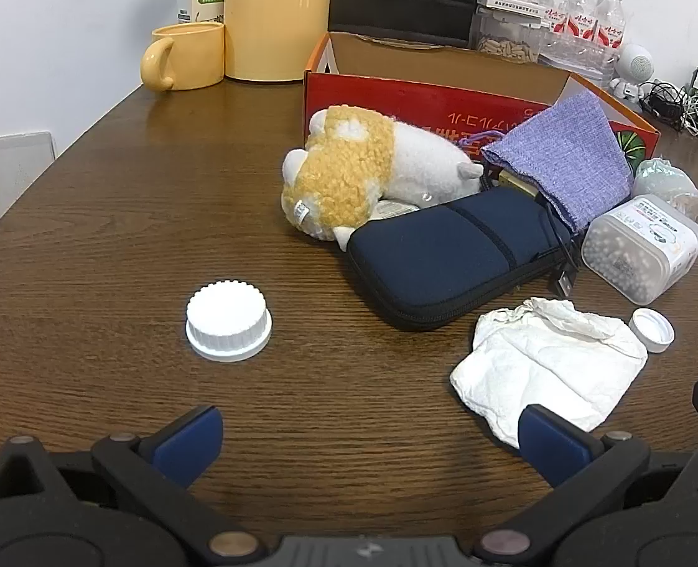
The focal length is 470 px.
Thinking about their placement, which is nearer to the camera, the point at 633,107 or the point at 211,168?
the point at 211,168

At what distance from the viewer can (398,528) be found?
151 millimetres

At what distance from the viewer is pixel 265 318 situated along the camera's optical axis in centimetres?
21.6

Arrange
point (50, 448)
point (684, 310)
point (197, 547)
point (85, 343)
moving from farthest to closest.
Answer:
point (684, 310) > point (85, 343) > point (50, 448) > point (197, 547)

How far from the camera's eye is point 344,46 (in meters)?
0.52

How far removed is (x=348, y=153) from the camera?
267 mm

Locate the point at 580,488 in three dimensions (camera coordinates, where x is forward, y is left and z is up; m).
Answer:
(0.070, -0.041, -0.037)

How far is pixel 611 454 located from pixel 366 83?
32.6 centimetres

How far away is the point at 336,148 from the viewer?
267 millimetres

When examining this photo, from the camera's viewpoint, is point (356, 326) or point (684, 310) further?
point (684, 310)

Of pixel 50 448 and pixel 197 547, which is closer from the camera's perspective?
pixel 197 547

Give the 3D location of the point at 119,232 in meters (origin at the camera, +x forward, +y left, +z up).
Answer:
(0.280, 0.152, 0.034)

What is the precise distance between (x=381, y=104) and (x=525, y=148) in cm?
11.8

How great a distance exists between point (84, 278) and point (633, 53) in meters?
0.93

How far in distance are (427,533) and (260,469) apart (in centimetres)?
6.7

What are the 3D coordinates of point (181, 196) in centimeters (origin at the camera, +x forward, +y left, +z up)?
(32.0, 12.2, 6.4)

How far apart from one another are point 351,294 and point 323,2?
45.6 centimetres

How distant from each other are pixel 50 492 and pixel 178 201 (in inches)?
10.76

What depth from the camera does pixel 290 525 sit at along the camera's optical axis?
15.0cm

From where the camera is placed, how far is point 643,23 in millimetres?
685

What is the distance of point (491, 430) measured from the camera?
0.19 metres

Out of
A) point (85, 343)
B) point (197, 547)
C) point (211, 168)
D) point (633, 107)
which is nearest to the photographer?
point (197, 547)

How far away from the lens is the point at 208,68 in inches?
20.58
